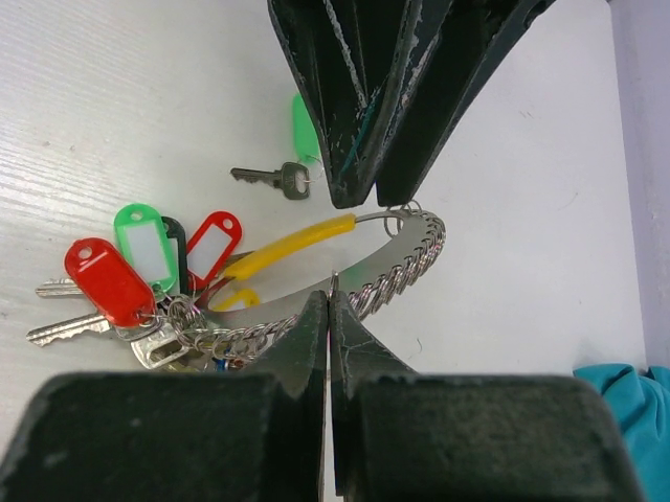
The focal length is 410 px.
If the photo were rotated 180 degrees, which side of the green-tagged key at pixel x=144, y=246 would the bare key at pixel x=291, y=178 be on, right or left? Left
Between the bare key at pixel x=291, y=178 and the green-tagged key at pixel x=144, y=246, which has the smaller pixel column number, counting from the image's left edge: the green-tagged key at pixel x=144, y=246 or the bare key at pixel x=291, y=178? The green-tagged key
